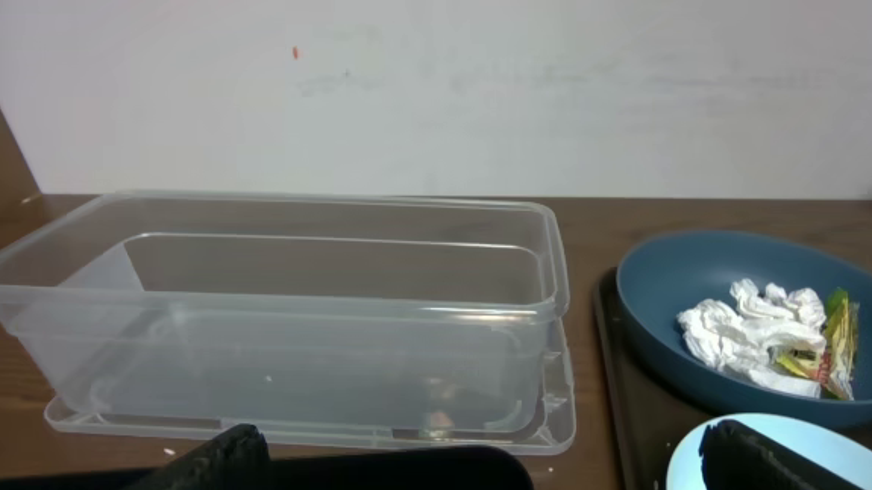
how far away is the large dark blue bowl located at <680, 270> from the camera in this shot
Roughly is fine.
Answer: around 0.43 meters
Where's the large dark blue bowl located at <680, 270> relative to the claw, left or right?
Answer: right
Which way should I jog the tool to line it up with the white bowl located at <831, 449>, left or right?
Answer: right
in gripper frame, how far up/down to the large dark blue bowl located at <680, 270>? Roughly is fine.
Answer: 0.11 meters down
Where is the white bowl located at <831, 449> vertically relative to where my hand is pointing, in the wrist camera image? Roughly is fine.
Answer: 0.11 meters down
